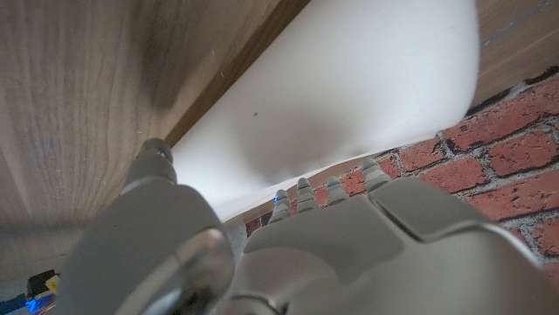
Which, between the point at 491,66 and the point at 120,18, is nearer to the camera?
the point at 120,18

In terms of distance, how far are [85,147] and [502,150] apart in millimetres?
645

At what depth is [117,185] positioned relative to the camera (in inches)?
9.26

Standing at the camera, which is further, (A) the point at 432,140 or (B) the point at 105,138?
(A) the point at 432,140

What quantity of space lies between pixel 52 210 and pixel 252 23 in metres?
0.32

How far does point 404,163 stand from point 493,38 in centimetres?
31.8

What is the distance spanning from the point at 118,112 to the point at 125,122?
1.2 centimetres

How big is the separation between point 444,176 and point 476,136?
0.09m

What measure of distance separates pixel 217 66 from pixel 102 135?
10.8cm

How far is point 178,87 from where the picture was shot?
140 mm

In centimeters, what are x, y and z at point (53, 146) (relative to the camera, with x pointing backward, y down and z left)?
(-15.1, -1.1, 17.1)

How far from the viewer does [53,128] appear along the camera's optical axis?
5.37 inches

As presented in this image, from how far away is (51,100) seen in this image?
0.388 ft

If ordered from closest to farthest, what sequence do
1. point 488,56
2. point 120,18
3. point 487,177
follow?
1. point 120,18
2. point 488,56
3. point 487,177

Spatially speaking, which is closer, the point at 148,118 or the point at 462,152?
the point at 148,118

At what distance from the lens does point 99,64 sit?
110 mm

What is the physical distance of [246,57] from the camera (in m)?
0.14

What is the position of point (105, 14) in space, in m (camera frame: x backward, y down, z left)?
(-0.092, -0.064, 0.080)

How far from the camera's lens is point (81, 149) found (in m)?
0.16

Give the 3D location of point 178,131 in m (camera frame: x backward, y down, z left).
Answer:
(-0.181, -0.026, 0.090)

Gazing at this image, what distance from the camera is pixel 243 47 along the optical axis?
12.9 cm

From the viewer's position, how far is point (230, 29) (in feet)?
0.38

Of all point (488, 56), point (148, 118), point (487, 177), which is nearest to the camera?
point (148, 118)
